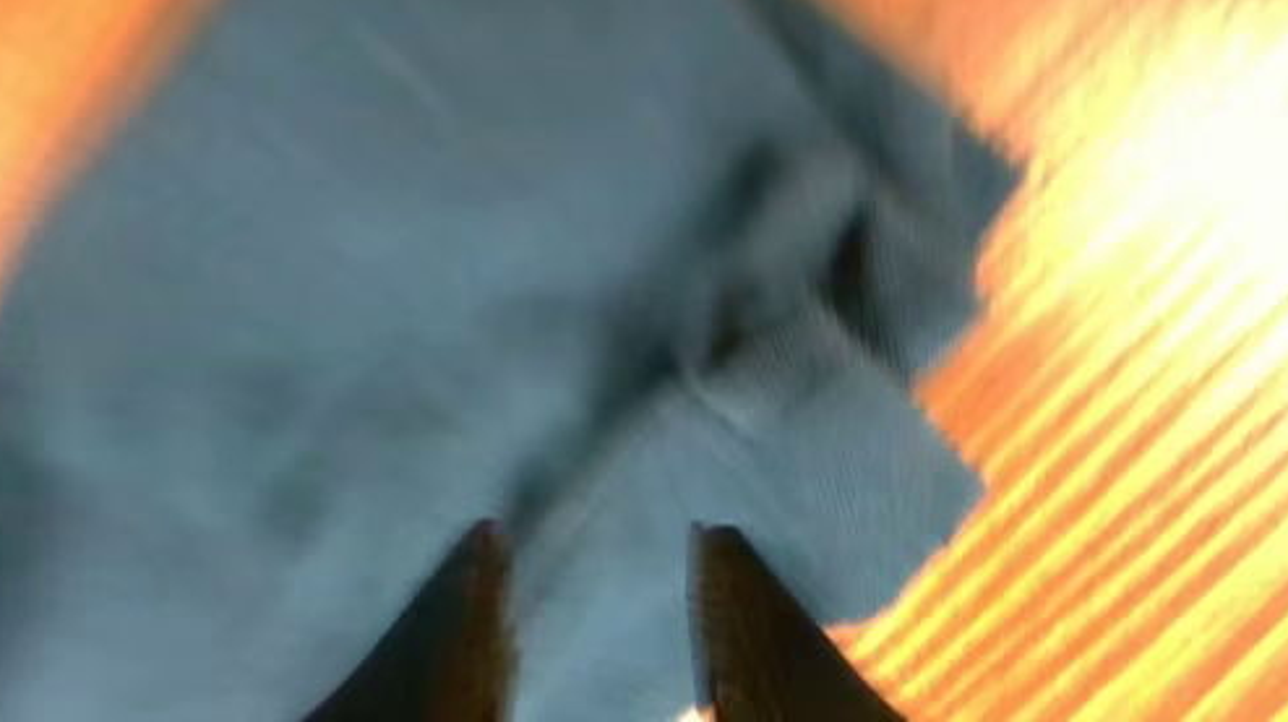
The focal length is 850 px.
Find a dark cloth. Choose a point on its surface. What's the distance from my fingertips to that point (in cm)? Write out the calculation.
Where the fingertips would meet: pixel (618, 560), depth ≈ 9.5 cm
Dark cloth: pixel (504, 254), depth ≈ 16.4 cm
Ahead = object depth - fingertip depth = 16.4 - 9.5 = 6.9 cm
Right of the fingertips ≈ -2.2 cm
Down from the fingertips ≈ -3.4 cm
Straight-line distance = sqrt(ahead^2 + right^2 + down^2) = sqrt(6.9^2 + (-2.2)^2 + (-3.4)^2) = 8.0 cm
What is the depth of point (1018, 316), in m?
0.16
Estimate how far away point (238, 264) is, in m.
0.17
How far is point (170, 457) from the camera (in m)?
0.17
